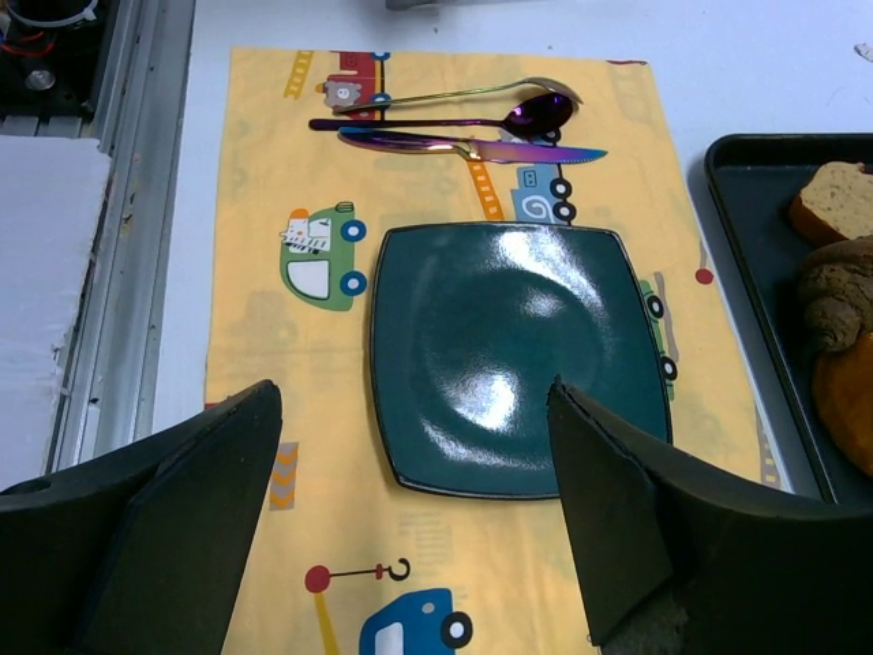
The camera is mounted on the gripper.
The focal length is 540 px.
Question: Gripper needs to go left or right to reach the brown lumpy pastry @ (835, 287)?
[A] right
[B] left
Answer: A

Question: How far in front of the end effector tip, along its axis, is the brown lumpy pastry @ (835, 287)?
[A] 37 centimetres
[B] 17 centimetres
Answer: B

